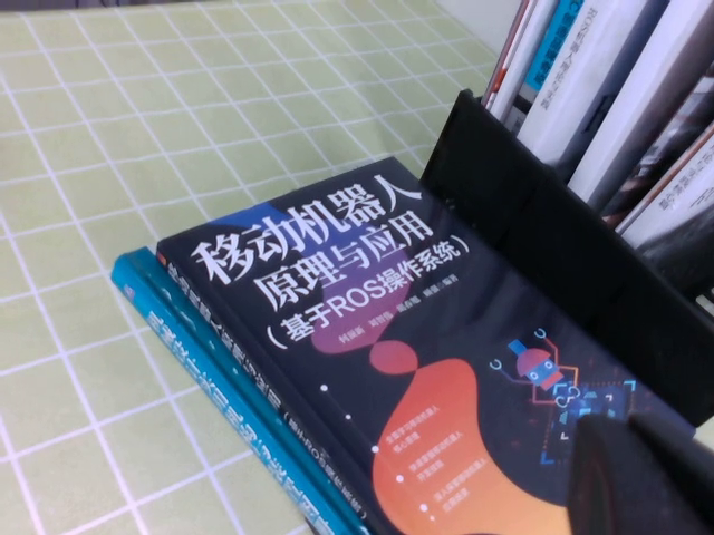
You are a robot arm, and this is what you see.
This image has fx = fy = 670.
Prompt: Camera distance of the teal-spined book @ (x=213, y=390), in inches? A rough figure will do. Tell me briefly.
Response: From the lens, the teal-spined book @ (x=213, y=390) is about 13 in away.

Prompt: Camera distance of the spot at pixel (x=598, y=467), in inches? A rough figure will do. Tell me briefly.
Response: From the lens, the spot at pixel (x=598, y=467) is about 4 in away.

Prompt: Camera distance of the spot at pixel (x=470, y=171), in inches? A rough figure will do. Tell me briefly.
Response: From the lens, the spot at pixel (x=470, y=171) is about 18 in away.

